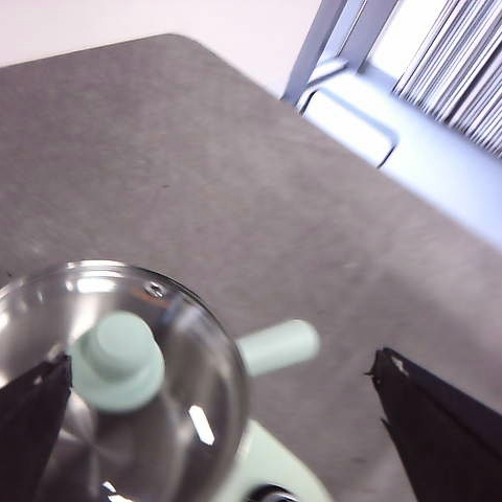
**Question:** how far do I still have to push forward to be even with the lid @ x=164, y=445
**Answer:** About 9.1 cm

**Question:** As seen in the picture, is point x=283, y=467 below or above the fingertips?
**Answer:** Below

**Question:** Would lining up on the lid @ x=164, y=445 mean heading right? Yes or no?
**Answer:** No

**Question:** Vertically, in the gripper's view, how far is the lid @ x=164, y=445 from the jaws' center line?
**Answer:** Down 11.0 cm

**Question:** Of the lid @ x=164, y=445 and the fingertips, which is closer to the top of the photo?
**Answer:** The fingertips

